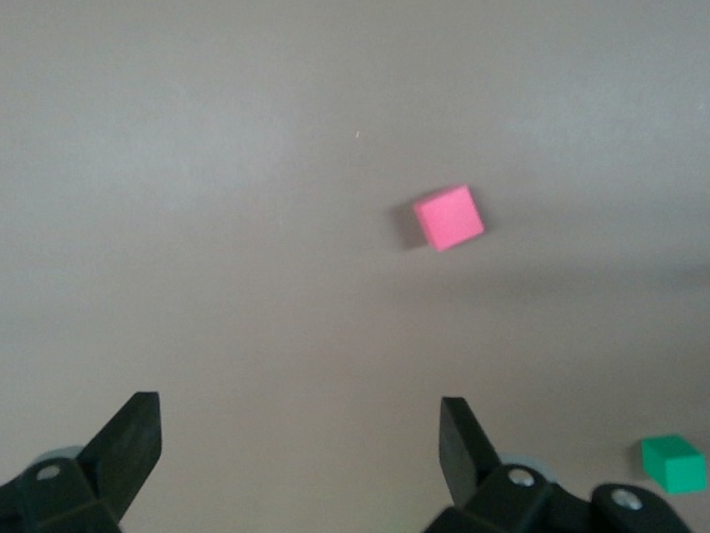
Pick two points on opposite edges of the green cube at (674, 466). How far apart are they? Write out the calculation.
True size ≈ 7.2 cm
Edges: (671, 435), (677, 492)
Apparent size = √((677 − 671)² + (492 − 435)²) = 57 px
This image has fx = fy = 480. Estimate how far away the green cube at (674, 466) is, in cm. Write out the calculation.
Depth = focal length × true size ÷ apparent size = 480 × 7.2 ÷ 57 = 60.6 cm
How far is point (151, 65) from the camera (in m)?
0.61
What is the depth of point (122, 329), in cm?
65.9
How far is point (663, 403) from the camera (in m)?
0.65
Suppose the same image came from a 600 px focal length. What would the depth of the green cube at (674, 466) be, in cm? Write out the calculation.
Depth = focal length × true size ÷ apparent size = 600 × 7.2 ÷ 57 = 75.8 cm
